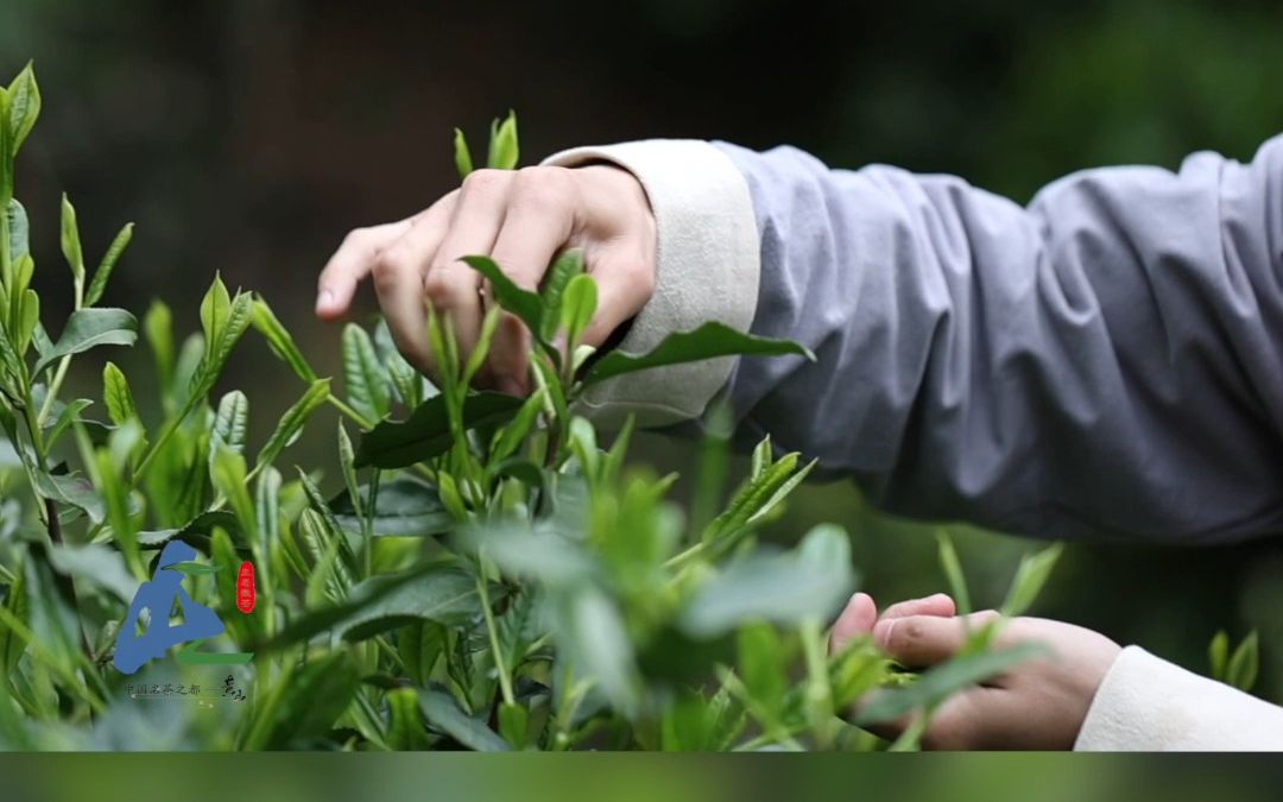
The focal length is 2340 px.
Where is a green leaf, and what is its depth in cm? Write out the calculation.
Pixel: (694, 351)
Edge pixels: (589, 368), (804, 348)
Apparent size = √((804 − 589)² + (368 − 348)²) = 216 px
Actual size ≈ 7.2 cm
Distance = focal length × actual size / apparent size = 2340 × 7.2 / 216 = 78.0 cm
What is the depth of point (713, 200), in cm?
116.4
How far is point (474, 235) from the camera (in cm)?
93.5
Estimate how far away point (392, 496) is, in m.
0.814
